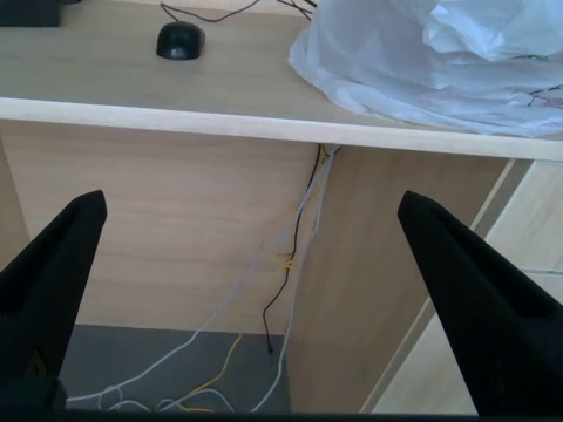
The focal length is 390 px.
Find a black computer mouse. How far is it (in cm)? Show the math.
Location: (182, 35)
Endpoints: (159, 38), (203, 44)
Size in the image = sqrt((203 - 159)^2 + (44 - 38)^2) = 44 px
Physical size ≈ 5.1 cm
Depth = focal length * physical size / size in the image = 390 * 5.1 / 44 = 45.2 cm
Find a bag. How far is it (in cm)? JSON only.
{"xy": [382, 58], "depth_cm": 30.1}
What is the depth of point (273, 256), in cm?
103.0
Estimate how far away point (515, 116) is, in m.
0.311
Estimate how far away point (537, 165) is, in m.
0.344
